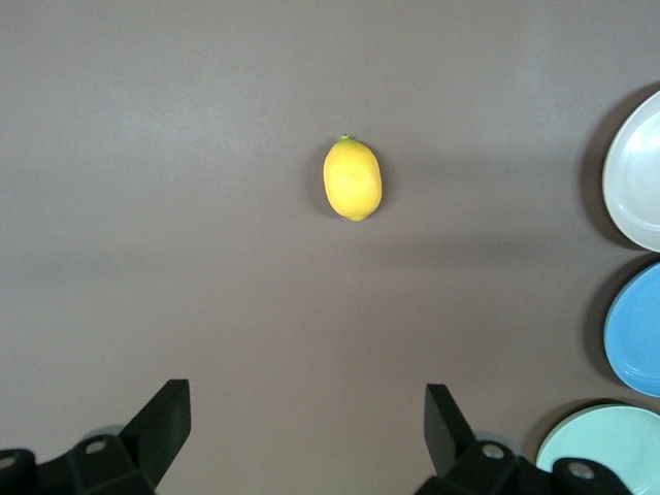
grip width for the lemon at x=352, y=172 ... 0.060 m
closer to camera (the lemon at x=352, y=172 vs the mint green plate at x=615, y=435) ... the lemon
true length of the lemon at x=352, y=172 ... 0.086 m
